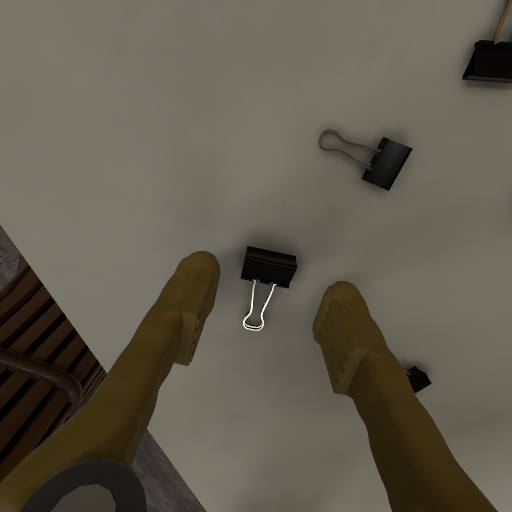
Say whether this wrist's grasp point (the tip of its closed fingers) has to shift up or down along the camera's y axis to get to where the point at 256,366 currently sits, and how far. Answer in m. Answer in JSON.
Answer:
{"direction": "down", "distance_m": 0.051}

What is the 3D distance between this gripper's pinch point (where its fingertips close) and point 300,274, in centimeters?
3.5

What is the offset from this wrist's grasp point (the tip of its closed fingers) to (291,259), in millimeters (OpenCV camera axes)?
(13, -16, 20)

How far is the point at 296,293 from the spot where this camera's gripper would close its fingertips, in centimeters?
3.7

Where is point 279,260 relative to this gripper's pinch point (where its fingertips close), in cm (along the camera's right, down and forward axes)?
(0.6, -1.6, 1.6)

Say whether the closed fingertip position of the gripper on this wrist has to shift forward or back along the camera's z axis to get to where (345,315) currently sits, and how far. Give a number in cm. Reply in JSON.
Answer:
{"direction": "back", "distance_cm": 2.0}

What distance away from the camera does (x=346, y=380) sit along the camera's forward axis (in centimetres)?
10.4

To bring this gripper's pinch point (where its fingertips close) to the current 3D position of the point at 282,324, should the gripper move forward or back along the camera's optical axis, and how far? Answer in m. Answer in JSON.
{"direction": "forward", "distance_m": 0.042}

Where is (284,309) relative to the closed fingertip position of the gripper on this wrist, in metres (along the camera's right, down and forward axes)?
(0.011, 0.012, 0.038)

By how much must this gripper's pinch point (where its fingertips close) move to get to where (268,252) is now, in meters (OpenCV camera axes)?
(0.001, -0.020, 0.021)

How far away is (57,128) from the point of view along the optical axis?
136 millimetres

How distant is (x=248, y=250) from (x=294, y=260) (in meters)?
0.024

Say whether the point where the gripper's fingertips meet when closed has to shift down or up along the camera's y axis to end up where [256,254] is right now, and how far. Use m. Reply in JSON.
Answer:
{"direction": "up", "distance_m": 0.019}

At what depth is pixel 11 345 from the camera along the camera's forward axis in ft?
1.715

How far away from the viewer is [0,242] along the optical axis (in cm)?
97.6

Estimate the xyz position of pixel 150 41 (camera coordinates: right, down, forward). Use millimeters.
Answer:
(-42, -85, 121)

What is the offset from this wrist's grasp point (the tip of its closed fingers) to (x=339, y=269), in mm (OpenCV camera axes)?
(38, -11, 27)

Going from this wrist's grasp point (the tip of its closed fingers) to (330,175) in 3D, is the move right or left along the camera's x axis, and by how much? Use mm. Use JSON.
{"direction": "right", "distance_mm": 29}
